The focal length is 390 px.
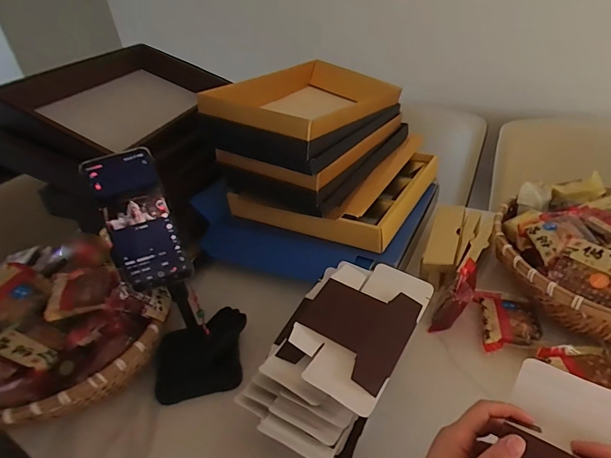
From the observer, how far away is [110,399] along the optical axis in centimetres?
58.2

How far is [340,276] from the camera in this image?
54.4cm

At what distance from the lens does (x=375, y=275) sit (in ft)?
1.784

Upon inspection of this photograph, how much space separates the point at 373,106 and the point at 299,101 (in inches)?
7.63

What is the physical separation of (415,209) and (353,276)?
290 millimetres

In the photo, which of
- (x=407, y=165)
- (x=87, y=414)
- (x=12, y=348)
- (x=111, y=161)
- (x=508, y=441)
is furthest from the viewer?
(x=407, y=165)

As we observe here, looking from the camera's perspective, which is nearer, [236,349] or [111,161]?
[111,161]

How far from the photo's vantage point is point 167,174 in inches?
28.51

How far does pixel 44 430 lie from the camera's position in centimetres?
55.1

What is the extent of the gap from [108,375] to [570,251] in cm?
64.9

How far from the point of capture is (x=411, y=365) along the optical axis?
0.582 metres

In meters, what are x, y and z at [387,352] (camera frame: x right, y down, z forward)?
(0.098, 0.146, 0.468)

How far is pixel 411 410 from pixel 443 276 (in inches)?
8.91

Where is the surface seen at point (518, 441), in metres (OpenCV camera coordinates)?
(0.185, 0.185, 0.342)

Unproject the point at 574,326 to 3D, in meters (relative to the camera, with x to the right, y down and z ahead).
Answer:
(0.364, 0.132, 0.534)

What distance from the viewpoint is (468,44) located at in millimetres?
1552

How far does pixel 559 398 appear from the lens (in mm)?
373

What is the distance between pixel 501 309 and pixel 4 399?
691 millimetres

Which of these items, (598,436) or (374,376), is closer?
(598,436)

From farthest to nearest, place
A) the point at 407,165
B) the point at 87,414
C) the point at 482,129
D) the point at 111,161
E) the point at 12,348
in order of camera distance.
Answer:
1. the point at 482,129
2. the point at 407,165
3. the point at 87,414
4. the point at 12,348
5. the point at 111,161

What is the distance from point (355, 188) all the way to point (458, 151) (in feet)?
1.761

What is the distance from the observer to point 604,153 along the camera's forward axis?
89.8 cm

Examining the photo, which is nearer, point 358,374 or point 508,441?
point 508,441
